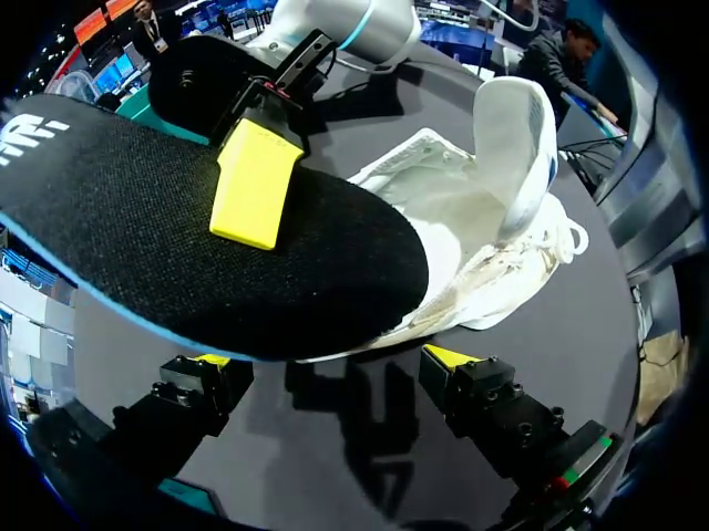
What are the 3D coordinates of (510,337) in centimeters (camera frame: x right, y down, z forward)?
(14.5, 6.5, 16.4)

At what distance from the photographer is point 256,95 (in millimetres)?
91

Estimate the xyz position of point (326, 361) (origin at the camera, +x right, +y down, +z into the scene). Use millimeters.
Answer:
(-16, 76, 174)

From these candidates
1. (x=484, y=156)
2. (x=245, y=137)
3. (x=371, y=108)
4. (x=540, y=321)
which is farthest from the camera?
(x=371, y=108)

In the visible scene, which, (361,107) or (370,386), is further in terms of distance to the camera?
(361,107)

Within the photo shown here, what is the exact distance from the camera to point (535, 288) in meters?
0.140

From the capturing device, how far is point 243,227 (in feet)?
0.208

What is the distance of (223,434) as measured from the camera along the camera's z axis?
0.488 feet

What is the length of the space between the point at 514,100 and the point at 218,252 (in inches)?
4.83

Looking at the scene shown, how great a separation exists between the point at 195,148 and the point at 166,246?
4.3 centimetres

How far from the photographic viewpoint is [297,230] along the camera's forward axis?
0.276 feet

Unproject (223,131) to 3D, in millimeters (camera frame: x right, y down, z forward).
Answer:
(-77, -83, 114)

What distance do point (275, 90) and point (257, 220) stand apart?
8.7cm

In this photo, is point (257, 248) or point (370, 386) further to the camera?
point (370, 386)

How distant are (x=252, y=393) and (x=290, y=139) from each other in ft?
0.616

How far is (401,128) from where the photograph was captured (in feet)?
0.892

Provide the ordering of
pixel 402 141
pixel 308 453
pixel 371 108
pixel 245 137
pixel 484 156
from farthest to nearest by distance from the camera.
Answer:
pixel 371 108 → pixel 402 141 → pixel 308 453 → pixel 484 156 → pixel 245 137

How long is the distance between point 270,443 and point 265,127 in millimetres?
215

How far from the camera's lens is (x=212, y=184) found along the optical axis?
0.214ft

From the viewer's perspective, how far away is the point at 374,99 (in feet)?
1.015

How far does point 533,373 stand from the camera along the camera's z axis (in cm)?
14.7

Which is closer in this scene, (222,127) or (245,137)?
(245,137)
